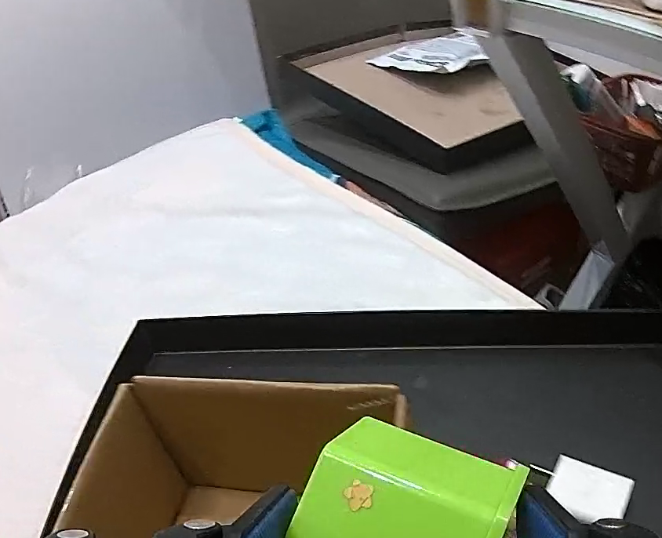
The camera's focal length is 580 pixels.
- Of the two, point [75, 465] and point [107, 432], which is closest to the camera? Format: JSON
- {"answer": "point [107, 432]"}
- If I'm looking through this camera, how far away is point [429, 285] (cm)? Format: JSON
- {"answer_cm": 44.9}
- Which is farther away in this picture, point [459, 22] or point [363, 525]? Format: JSON
- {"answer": "point [459, 22]"}
- Find the distance between point [314, 41] and the camera. Answer in cm. Format: JSON
- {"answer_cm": 88.3}
- Checking: how far is point [544, 519] from my camera right now (cm)? Format: JSON
- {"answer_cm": 9.6}
